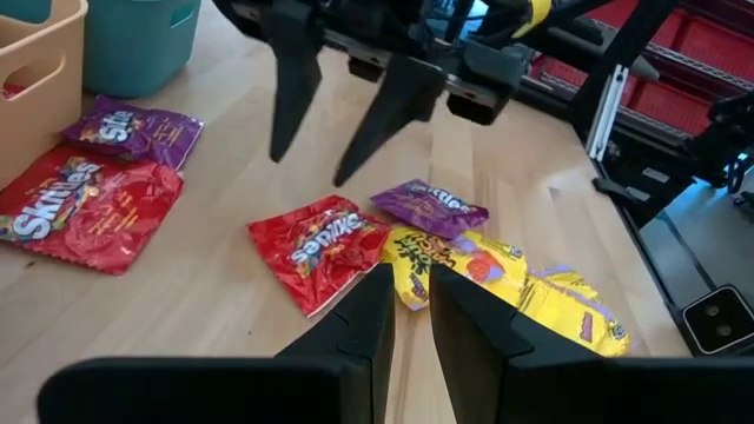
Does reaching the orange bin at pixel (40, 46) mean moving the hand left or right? left
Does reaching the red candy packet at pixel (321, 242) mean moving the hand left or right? left
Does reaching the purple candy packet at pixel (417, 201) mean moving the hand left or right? right
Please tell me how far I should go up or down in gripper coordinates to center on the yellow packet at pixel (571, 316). 0.092m down
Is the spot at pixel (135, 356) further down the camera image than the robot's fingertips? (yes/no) yes
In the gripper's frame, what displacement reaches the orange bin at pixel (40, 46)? 0.176m left, 0.070m up and 0.104m forward
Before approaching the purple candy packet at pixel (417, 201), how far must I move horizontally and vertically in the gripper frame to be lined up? 0.018m right and 0.035m down
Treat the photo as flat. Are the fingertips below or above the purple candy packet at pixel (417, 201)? below
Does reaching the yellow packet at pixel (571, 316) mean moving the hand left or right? right
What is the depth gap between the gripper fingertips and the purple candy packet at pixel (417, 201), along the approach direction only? 0.184m
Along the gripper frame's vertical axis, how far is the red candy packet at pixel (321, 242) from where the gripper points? 0.041m down
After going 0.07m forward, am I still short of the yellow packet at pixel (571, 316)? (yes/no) yes
